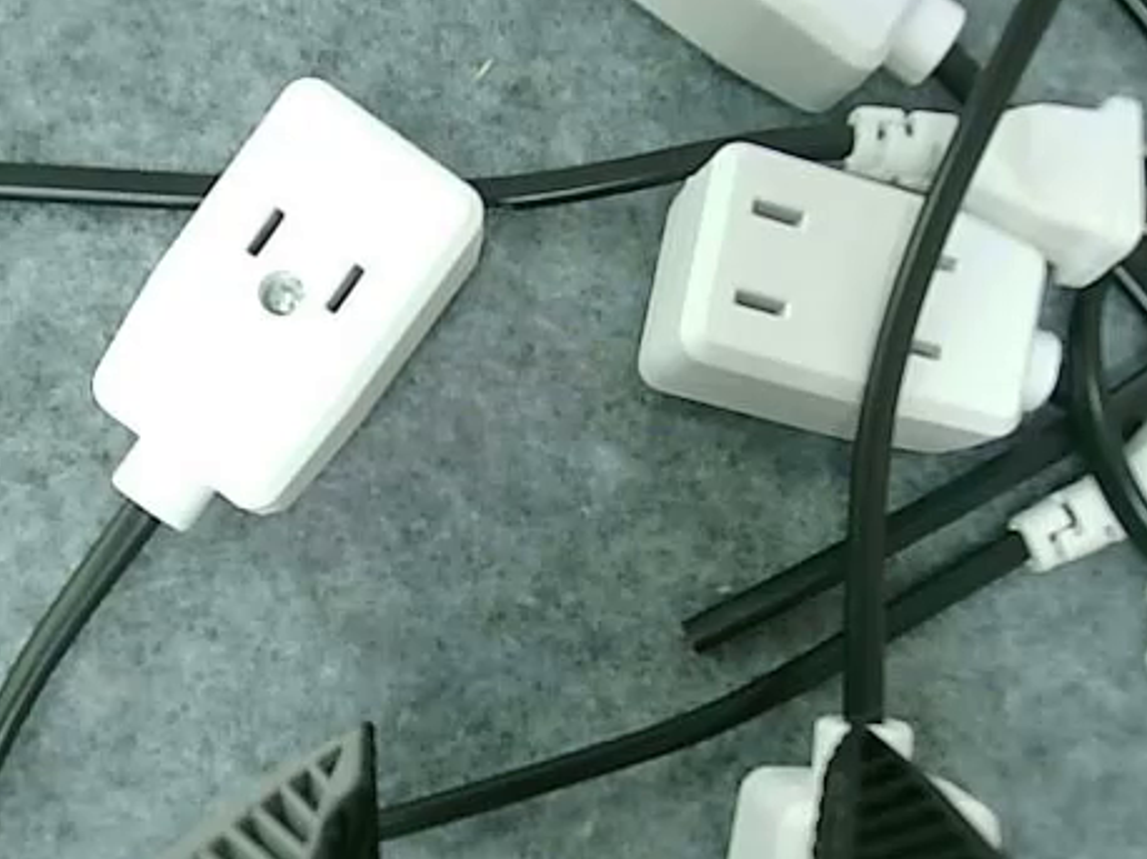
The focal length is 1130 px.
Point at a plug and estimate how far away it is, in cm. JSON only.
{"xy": [331, 241], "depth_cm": 11.9}
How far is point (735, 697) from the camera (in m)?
0.134
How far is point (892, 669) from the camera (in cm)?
14.0
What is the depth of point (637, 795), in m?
0.137
